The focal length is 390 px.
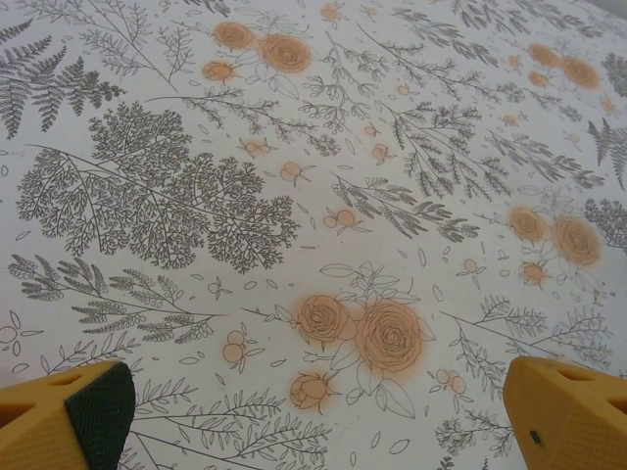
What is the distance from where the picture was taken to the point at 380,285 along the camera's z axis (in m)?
0.24

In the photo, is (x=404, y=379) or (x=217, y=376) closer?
(x=217, y=376)

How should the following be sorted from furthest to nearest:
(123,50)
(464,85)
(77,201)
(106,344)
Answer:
1. (464,85)
2. (123,50)
3. (77,201)
4. (106,344)

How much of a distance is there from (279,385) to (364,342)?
0.178 feet

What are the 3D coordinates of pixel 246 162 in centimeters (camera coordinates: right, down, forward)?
(-4.1, -4.8, 25.1)

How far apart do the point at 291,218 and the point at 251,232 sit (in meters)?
0.03

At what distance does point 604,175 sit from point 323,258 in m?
0.27

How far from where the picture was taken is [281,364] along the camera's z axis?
207 mm

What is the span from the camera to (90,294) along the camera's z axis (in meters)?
0.20

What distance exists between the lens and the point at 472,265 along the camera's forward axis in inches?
10.16

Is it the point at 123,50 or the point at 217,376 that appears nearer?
the point at 217,376

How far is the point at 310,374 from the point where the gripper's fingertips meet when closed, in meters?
0.12

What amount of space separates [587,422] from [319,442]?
0.15m

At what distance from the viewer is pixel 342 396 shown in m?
0.21

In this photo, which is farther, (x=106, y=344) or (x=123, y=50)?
(x=123, y=50)

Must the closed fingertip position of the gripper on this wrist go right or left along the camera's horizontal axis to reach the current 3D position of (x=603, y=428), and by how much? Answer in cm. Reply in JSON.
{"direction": "right", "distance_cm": 4.6}

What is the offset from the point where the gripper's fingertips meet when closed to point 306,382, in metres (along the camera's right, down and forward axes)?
(-0.004, 0.044, 0.113)

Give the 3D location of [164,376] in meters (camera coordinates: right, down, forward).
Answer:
(-0.073, 0.071, 0.192)

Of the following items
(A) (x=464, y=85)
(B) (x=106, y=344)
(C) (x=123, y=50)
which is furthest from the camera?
(A) (x=464, y=85)

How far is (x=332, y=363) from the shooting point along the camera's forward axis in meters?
0.21

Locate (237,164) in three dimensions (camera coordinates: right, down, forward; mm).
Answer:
(-46, -46, 249)

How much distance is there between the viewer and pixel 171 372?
19.4 cm

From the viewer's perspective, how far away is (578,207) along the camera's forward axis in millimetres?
302

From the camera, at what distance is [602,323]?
0.865 feet

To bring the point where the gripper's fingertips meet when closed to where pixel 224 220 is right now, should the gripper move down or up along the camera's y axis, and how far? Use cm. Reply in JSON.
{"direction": "up", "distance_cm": 4.4}

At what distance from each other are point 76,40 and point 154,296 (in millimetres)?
188

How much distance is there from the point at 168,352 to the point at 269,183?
0.12m
